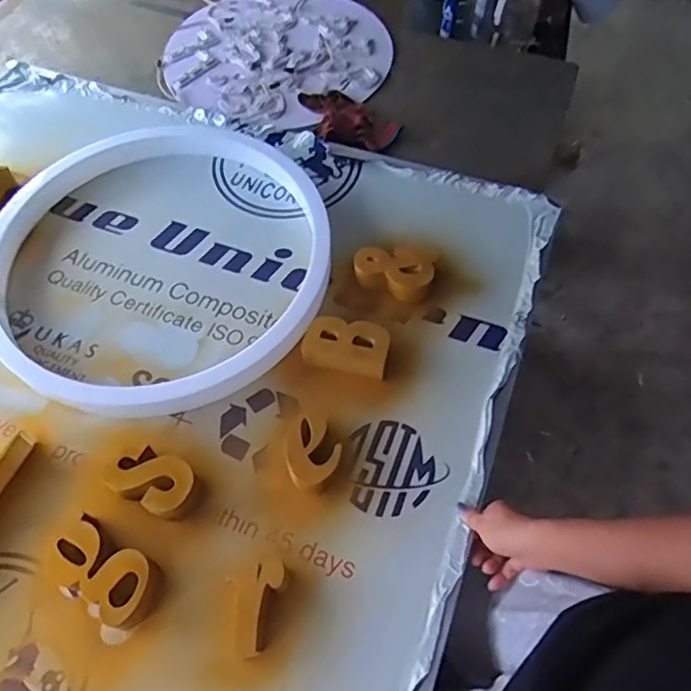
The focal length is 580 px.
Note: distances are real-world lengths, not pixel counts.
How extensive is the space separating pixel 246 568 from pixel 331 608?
0.10 meters

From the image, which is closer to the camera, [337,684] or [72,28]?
[337,684]

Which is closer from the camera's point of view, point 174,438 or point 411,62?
point 174,438

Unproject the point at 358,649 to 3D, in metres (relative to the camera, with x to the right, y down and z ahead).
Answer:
(0.013, 0.317, 0.609)

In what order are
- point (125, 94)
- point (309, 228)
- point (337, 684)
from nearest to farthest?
point (337, 684) < point (309, 228) < point (125, 94)

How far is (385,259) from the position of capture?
2.733ft

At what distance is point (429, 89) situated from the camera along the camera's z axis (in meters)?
1.12

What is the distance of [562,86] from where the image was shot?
3.997 ft

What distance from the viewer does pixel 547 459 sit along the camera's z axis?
155.7cm

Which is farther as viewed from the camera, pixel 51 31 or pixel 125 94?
pixel 51 31

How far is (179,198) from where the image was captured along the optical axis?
3.195 feet

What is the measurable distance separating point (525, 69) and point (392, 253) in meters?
0.70

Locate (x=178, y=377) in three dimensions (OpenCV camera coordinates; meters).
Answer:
(-0.228, 0.044, 0.796)

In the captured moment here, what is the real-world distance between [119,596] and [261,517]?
0.17m

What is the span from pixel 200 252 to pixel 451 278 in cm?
39.1

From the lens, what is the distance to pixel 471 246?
0.98 meters

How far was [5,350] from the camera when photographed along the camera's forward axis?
0.77 metres

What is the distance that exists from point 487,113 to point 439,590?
880 mm

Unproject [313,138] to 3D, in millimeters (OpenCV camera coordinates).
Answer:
(-56, -363, 1020)

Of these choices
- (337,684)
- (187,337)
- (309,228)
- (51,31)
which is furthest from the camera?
(51,31)

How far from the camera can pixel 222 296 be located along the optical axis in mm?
861

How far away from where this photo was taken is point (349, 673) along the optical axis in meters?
0.60

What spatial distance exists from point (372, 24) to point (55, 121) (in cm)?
69.3
